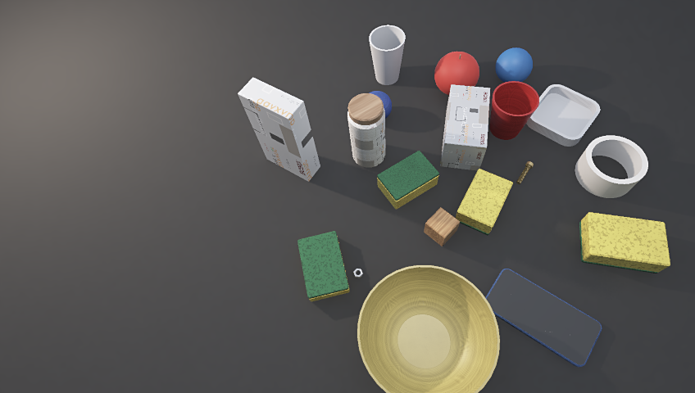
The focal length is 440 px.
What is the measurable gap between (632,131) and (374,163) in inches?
18.36

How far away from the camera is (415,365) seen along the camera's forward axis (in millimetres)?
631

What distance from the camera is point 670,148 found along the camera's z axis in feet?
2.510

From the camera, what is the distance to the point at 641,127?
0.790m

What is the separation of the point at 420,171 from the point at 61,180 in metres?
0.676

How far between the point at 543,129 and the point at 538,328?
13.96 inches

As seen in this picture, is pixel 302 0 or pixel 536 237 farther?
pixel 302 0

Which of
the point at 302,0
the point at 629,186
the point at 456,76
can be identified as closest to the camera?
the point at 629,186

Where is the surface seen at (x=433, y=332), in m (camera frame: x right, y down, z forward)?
(0.128, 0.201, 0.651)

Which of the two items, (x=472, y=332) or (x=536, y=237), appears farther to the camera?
(x=536, y=237)

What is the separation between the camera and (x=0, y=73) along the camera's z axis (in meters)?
0.995

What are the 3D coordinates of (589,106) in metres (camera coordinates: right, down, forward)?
(0.446, -0.165, 0.809)

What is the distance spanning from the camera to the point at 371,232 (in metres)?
0.738

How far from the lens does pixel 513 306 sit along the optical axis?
25.75 inches

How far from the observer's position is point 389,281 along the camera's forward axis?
63.8 cm

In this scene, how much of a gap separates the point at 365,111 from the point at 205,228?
0.345 metres

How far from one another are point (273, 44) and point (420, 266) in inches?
24.00

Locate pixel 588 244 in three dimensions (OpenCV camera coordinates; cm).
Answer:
(36.4, 7.2, 66.3)

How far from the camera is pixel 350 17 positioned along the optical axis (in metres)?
0.986

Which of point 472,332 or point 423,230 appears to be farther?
point 423,230

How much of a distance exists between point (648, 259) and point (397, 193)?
0.378 metres

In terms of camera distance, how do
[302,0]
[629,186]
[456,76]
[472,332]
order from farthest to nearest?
[302,0] > [456,76] > [629,186] > [472,332]

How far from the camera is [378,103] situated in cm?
68.7
